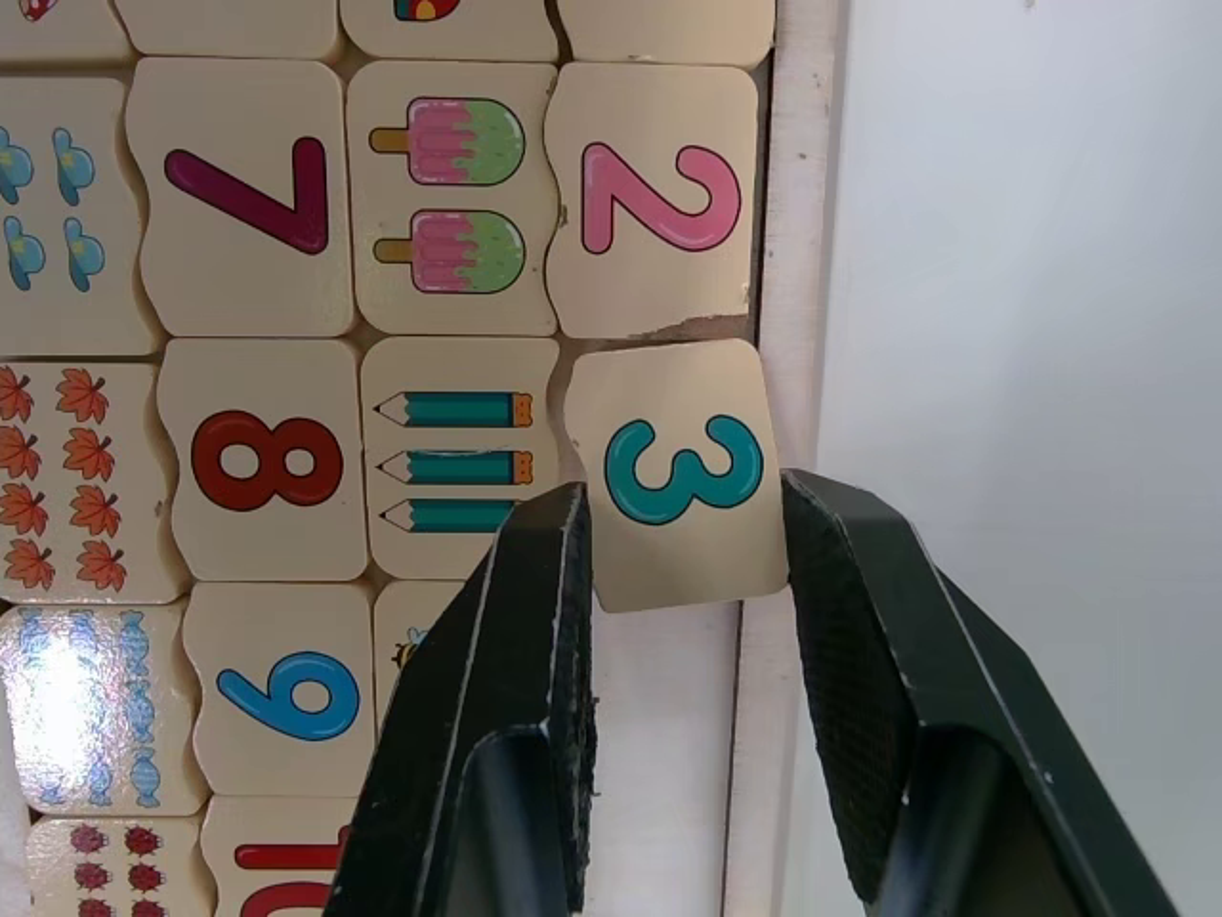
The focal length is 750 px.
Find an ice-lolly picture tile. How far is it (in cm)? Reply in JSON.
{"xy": [235, 138], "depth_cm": 9.6}
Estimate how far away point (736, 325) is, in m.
0.103
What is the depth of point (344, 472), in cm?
10.5
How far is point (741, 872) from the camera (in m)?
0.125
